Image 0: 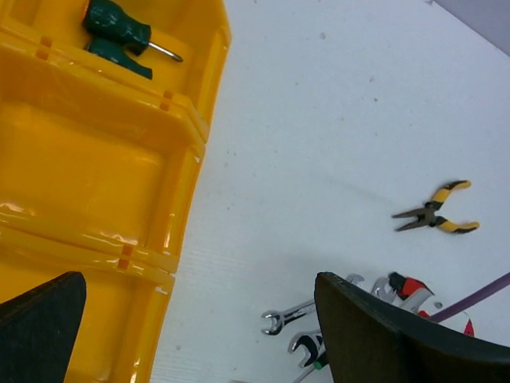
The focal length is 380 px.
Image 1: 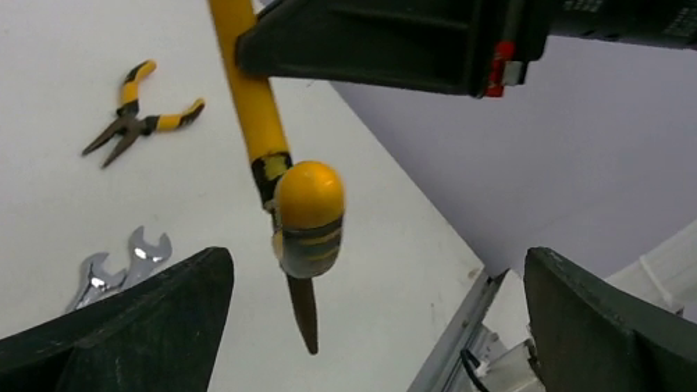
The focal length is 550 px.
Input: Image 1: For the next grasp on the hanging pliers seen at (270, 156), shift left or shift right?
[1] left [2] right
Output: 1
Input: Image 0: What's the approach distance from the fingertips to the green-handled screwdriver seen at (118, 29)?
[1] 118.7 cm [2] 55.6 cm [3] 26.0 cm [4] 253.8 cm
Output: 3
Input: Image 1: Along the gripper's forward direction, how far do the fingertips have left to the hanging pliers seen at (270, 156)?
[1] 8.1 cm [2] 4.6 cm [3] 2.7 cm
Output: 2
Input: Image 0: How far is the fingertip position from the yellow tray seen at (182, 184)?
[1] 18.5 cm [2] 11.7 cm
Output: 1
